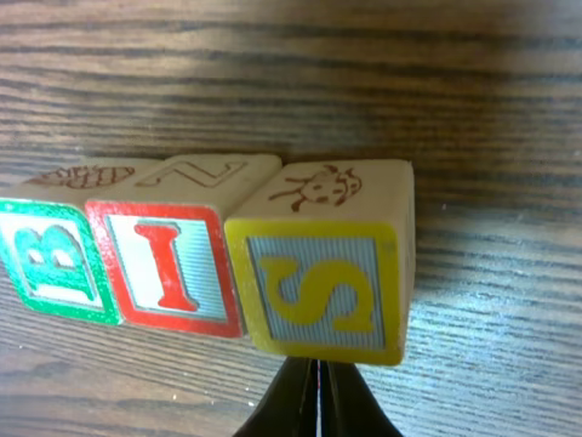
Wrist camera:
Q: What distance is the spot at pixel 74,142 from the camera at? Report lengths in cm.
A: 11.2
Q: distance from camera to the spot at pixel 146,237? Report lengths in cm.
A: 7.5
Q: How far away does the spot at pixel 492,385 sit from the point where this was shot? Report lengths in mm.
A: 100
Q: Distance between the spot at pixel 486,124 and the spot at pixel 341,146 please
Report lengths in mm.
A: 30
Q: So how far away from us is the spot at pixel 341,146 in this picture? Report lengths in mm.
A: 87
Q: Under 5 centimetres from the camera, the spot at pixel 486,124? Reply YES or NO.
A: NO
